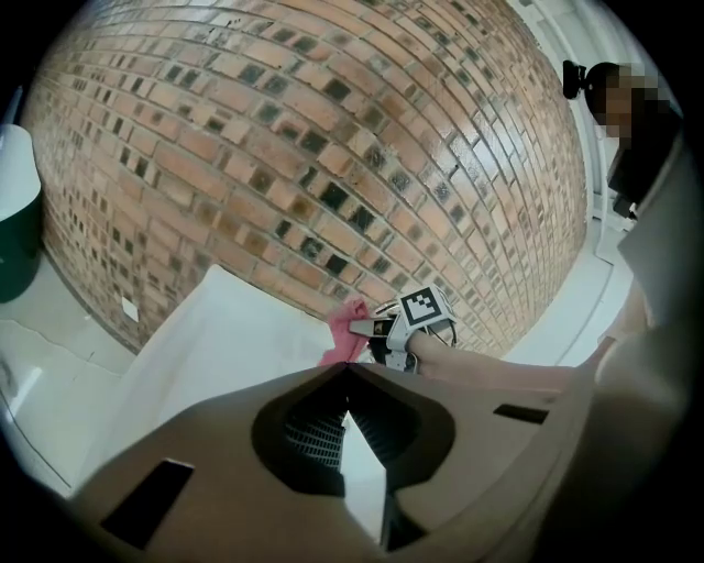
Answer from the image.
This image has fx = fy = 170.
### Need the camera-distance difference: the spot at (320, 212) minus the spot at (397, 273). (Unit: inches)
-4.0 in.

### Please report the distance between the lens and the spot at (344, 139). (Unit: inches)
10.9 in.

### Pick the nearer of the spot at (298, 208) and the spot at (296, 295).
The spot at (298, 208).

